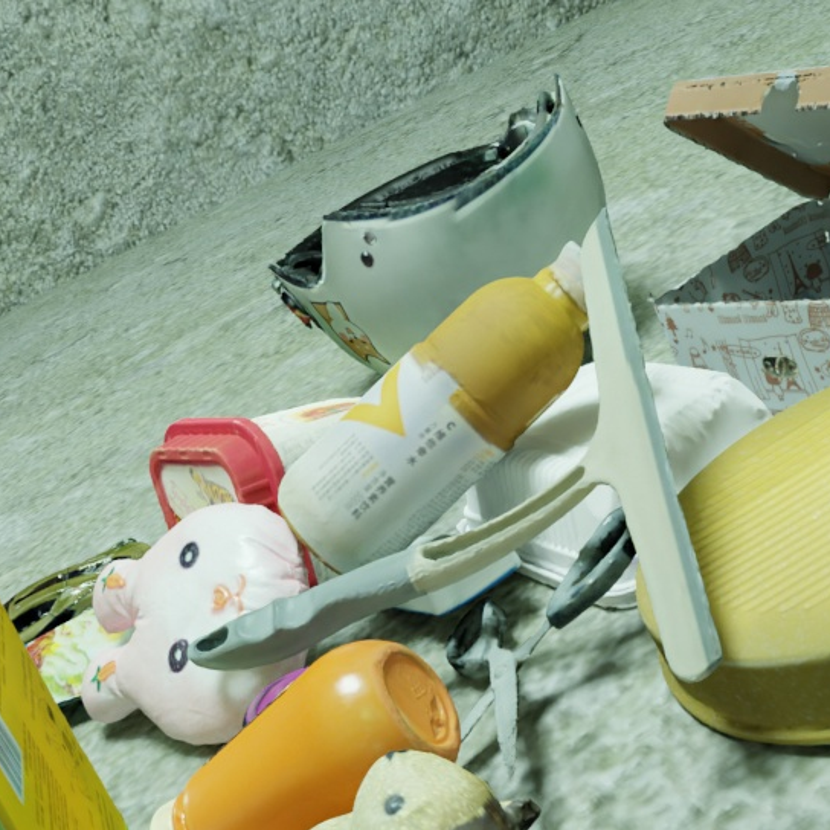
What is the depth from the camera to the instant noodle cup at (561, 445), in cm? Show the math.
Edges: (682, 365), (529, 578)
True size across the line of sight ≈ 13.0 cm
Size in the image = √((682 - 529)² + (578 - 365)²) = 262 px
Focal length ≈ 1400 px
Distance from the camera = focal length · true size / size in the image = 1400 · 13.0 / 262 = 69.5 cm
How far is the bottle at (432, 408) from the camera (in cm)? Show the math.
Edges: (304, 547), (581, 284)
True size across the line of sight ≈ 18.2 cm
Size in the image = √((581 - 304)² + (547 - 284)²) = 382 px
Distance from the camera = focal length · true size / size in the image = 1400 · 18.2 / 382 = 66.7 cm
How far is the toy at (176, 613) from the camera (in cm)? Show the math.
Edges: (207, 506), (207, 745)
True size across the line of sight ≈ 12.0 cm
Size in the image = 745 - 506 = 239 px
Distance from the camera = focal length · true size / size in the image = 1400 · 12.0 / 239 = 70.3 cm
